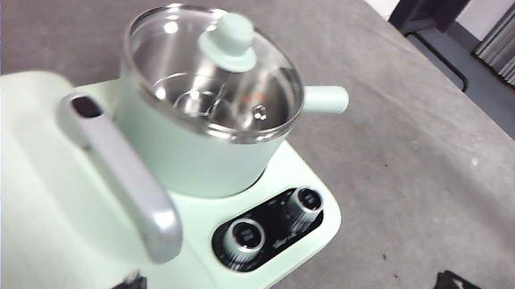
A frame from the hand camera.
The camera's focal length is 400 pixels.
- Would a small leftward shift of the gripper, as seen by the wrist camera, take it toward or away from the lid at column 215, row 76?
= toward
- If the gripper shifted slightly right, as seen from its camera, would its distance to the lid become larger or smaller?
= larger
